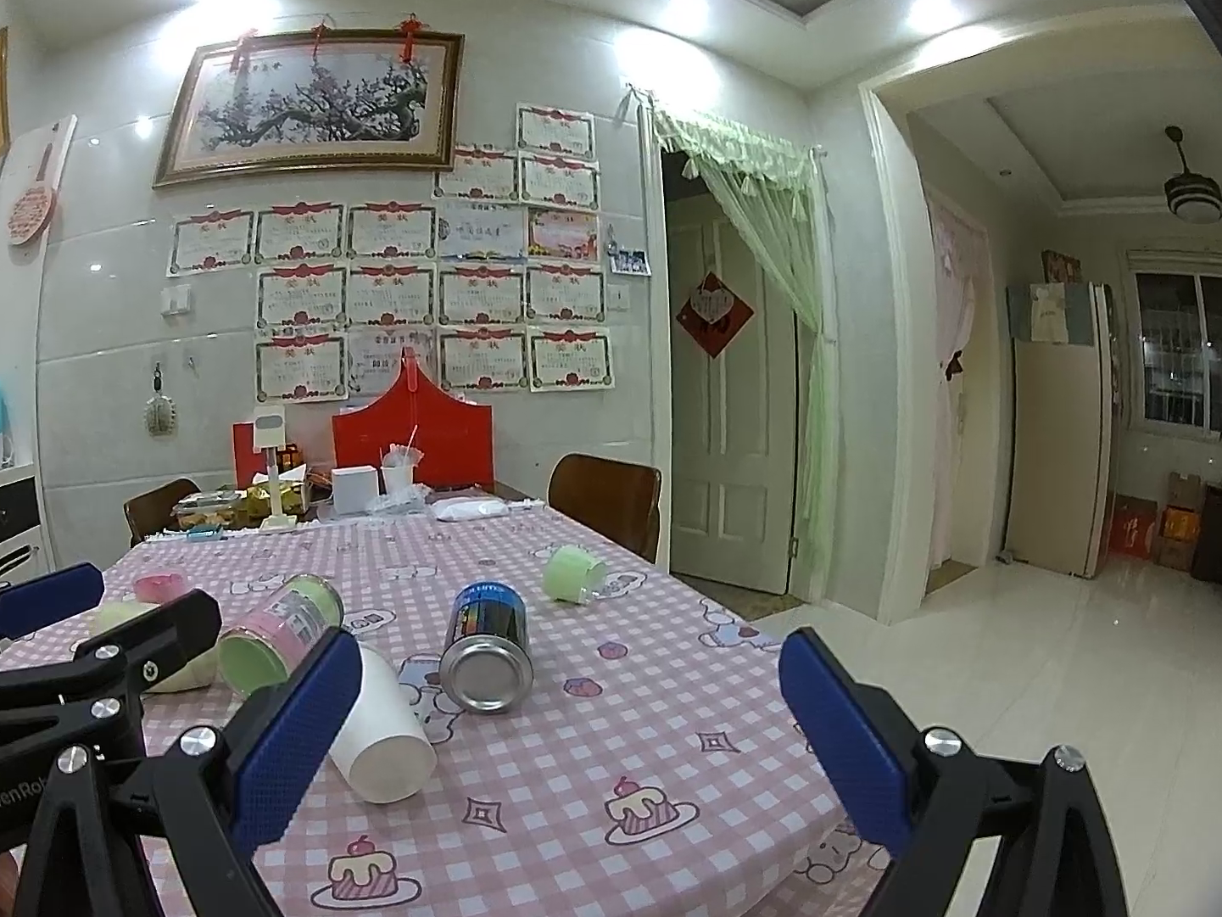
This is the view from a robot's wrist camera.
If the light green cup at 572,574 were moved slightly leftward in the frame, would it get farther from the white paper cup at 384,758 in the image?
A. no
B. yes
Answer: A.
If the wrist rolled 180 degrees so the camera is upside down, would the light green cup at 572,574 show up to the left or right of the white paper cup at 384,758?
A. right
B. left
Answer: B.
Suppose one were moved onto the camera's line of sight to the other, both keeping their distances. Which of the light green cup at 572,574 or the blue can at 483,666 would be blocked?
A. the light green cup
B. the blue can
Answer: A.
